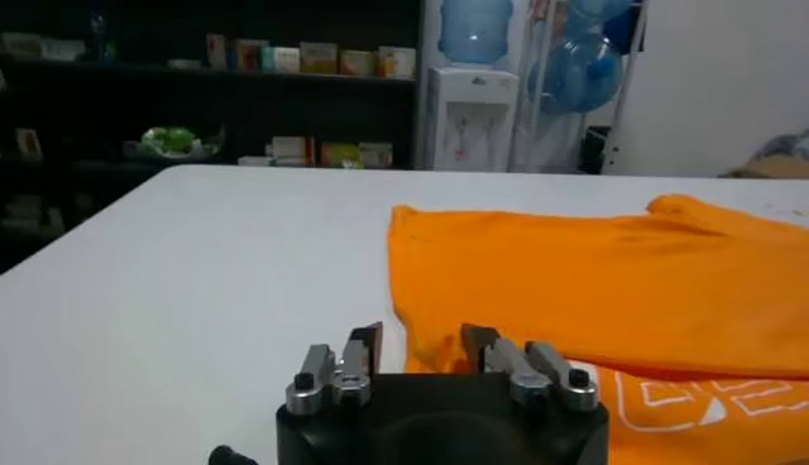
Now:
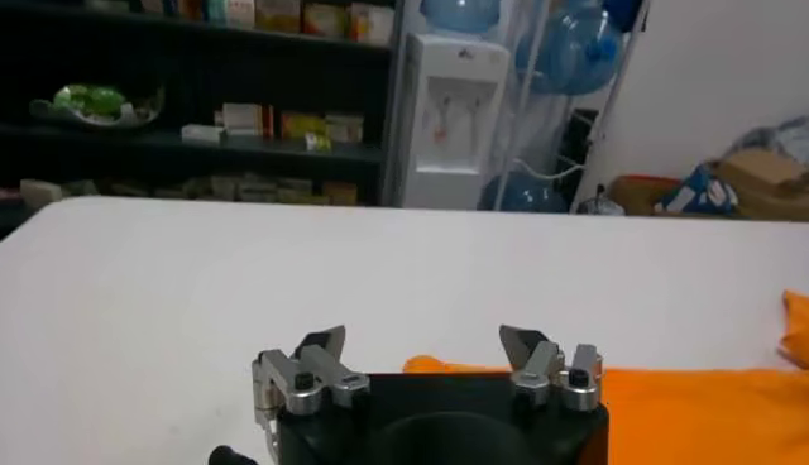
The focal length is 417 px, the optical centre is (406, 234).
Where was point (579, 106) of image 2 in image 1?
[592, 124]
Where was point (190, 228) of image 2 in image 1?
[257, 179]
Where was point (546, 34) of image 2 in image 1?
[551, 60]
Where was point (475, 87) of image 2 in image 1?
[489, 109]
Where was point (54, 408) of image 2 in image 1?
[190, 243]
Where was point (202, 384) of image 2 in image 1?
[269, 239]
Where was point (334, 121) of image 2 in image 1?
[366, 148]
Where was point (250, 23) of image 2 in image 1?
[296, 68]
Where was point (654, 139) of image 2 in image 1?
[671, 152]
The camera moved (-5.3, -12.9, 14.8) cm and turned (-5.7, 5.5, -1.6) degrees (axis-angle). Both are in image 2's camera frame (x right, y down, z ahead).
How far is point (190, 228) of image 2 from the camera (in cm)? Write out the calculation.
Same point in image 1: (257, 179)
Lens distortion: small
Without the rotation = (257, 179) rotated by (5.7, -5.5, 1.6) degrees = (209, 128)
Shift in y = 128 − 228 = -100 px
Pixels from centre = 128 − 234 = -106 px
Depth = (focal length × move down − pixels from centre × move ahead) / shift = (417 × (-12.9) − (-106) × 14.8) / (-100) = (-5379.3 − (-1568.8)) / (-100) = -3810.5 / (-100) = 38.1 cm
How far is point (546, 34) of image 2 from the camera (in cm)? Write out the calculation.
Same point in image 1: (551, 60)
Lens distortion: small
Without the rotation = (551, 60) rotated by (5.7, -5.5, 1.6) degrees = (518, 19)
Shift in x = 518 − 546 = -28 px
Pixels from centre = 518 − 406 = 112 px
Depth = (focal length × move right − pixels from centre × move ahead) / shift = (417 × (-5.3) − 112 × 14.8) / (-28) = (-2210.1 − 1657.6) / (-28) = -3867.7 / (-28) = 138.1 cm
